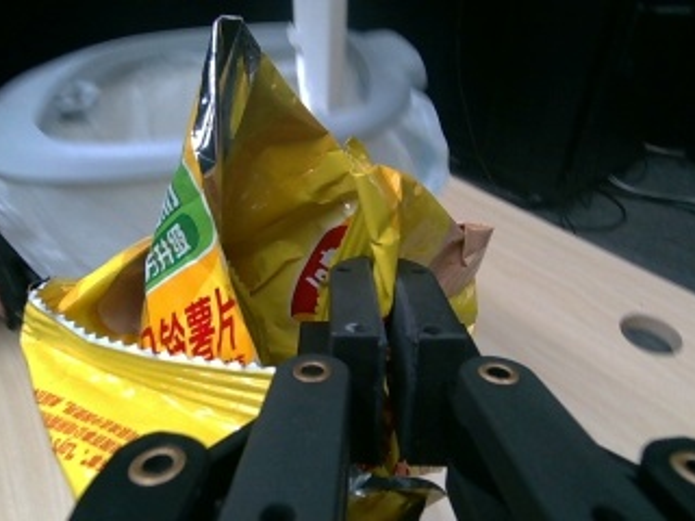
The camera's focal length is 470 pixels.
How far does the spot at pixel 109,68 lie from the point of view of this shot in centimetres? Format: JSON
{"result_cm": 29.2}
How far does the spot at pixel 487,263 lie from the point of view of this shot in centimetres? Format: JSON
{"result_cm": 50.1}
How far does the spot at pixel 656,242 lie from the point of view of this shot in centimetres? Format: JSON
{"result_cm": 161.3}
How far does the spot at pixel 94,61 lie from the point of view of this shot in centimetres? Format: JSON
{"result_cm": 27.8}
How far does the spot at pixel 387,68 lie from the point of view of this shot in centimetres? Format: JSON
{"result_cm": 23.8}
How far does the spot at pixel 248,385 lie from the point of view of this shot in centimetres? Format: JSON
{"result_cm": 8.7}
